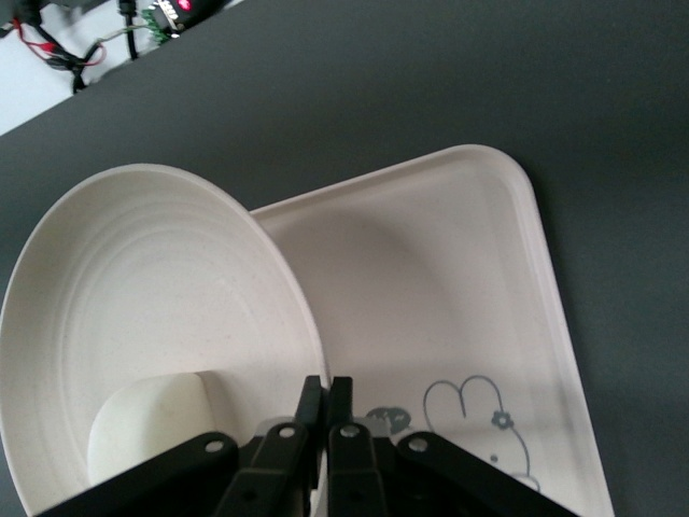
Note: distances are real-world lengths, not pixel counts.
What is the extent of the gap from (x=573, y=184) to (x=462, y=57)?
9.6cm

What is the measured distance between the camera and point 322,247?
26.1cm

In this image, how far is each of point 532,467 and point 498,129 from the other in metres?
0.177

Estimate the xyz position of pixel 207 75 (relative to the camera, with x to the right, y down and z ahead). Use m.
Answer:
(-0.104, -0.137, 0.309)

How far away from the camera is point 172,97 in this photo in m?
0.321

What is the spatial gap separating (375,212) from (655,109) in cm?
14.8

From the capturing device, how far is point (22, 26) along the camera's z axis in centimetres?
37.6

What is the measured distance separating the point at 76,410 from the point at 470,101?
0.853 feet

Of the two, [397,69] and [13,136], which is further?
[13,136]

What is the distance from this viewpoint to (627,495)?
19.5cm

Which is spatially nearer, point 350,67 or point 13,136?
point 350,67

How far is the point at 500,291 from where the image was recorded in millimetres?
218

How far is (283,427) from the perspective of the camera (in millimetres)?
123

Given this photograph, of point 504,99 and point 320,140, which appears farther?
point 320,140

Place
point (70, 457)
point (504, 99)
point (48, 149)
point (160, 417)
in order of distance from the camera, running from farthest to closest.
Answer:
point (48, 149)
point (504, 99)
point (70, 457)
point (160, 417)

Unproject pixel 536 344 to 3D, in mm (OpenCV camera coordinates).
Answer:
(96, 43, 210)

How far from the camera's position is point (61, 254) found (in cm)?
18.8

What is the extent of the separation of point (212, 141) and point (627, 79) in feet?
0.843

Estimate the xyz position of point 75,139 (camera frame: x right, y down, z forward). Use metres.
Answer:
(-0.238, -0.106, 0.362)

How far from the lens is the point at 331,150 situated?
0.266 meters

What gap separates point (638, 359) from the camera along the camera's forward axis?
19.6 cm

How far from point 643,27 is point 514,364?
179 millimetres

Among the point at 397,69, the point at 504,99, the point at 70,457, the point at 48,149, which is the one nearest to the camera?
the point at 70,457
